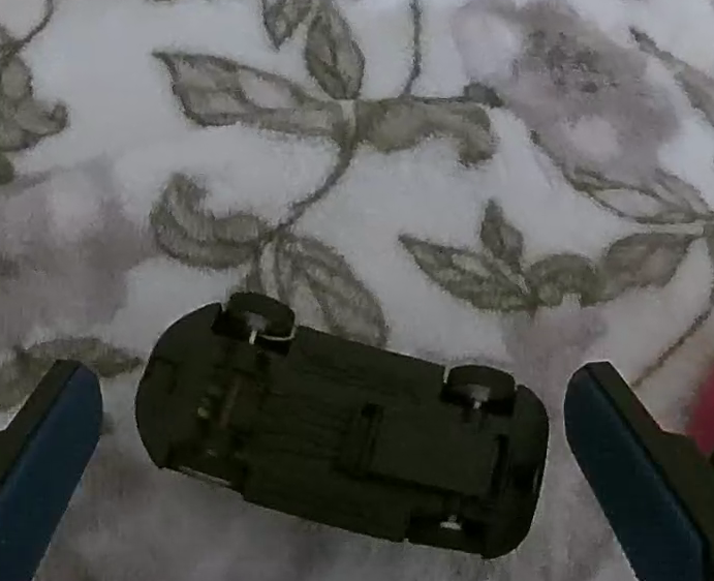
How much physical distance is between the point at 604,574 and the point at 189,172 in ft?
0.45

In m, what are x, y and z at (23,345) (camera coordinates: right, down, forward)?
(-0.073, 0.014, 0.126)

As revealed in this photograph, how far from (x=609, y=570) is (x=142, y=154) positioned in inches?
5.91

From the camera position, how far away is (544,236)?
0.514 feet

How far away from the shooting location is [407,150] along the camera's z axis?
15.8 centimetres

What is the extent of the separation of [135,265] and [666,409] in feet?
0.44

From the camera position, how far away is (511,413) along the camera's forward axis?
117 mm

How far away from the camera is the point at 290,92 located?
0.16 m

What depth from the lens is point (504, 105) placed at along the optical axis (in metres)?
0.17

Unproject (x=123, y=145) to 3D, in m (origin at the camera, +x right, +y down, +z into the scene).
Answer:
(-0.057, -0.035, 0.146)

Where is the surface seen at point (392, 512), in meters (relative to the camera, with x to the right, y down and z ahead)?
(0.006, 0.040, 0.108)

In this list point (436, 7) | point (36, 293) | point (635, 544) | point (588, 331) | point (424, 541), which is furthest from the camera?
point (436, 7)

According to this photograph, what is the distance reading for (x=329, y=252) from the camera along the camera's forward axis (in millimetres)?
146

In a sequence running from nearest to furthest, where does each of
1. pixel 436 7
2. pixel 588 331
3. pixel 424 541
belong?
1. pixel 424 541
2. pixel 588 331
3. pixel 436 7

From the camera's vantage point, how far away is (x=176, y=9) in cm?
16.1

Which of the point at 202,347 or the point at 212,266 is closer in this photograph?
the point at 202,347

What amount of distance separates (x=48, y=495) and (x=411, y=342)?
8.4cm

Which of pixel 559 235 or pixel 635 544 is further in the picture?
pixel 559 235

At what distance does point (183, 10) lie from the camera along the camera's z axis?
0.16 m

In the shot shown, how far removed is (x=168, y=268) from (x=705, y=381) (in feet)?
0.45

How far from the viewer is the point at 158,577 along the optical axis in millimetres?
117

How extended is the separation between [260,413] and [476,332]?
5.8 centimetres
